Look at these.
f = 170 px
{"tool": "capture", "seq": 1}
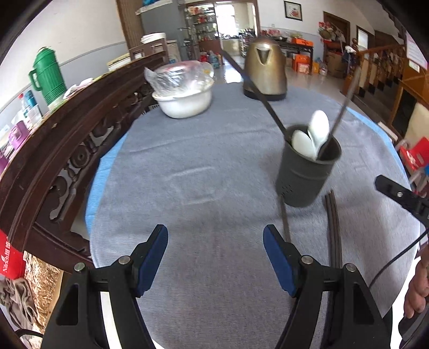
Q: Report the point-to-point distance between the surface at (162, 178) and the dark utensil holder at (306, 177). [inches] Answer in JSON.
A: {"value_in": 10}
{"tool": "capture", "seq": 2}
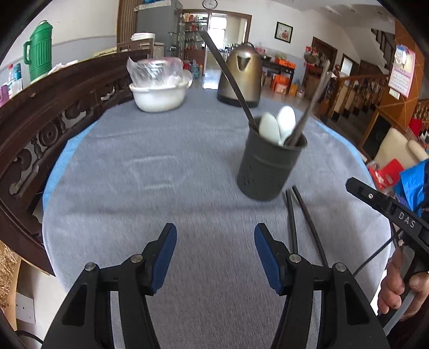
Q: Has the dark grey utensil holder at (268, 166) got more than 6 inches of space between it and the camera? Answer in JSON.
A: {"value": true}
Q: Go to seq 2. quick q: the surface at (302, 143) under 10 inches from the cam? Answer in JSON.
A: {"value": true}
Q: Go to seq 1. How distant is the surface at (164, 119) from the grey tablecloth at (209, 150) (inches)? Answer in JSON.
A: {"value_in": 9}
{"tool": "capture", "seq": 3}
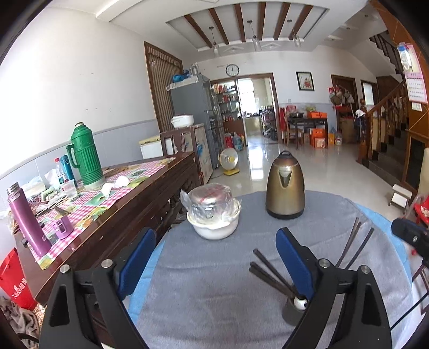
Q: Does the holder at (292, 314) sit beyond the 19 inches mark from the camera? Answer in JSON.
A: {"value": false}
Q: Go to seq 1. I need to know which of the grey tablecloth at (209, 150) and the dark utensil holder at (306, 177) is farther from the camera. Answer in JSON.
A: {"value": "grey tablecloth"}
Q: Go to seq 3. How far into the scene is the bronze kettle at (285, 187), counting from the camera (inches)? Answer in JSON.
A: {"value_in": 19}
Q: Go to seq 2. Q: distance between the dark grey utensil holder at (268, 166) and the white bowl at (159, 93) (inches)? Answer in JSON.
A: {"value_in": 14}
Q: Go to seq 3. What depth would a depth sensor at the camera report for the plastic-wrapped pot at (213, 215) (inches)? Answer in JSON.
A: {"value_in": 18}
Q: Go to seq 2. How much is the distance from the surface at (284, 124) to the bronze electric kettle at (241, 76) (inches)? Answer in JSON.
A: {"value_in": 14}
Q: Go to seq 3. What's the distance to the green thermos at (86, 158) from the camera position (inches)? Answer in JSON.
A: {"value_in": 23}
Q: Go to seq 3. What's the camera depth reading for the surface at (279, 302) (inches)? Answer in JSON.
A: {"value_in": 11}
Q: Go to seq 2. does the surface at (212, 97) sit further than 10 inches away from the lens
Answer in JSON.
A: {"value": true}
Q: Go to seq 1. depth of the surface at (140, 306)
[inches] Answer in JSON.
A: {"value_in": 7}
